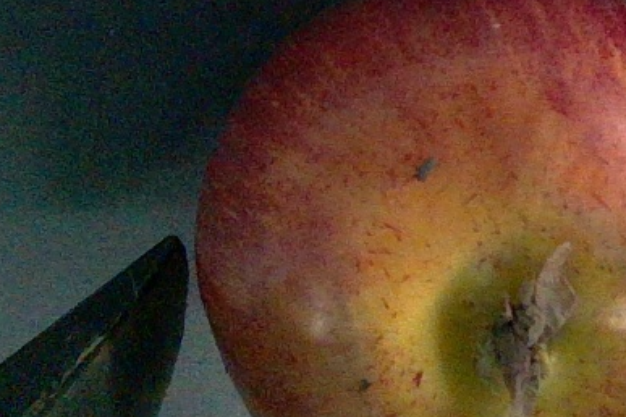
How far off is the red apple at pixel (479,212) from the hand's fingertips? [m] 0.038 m.
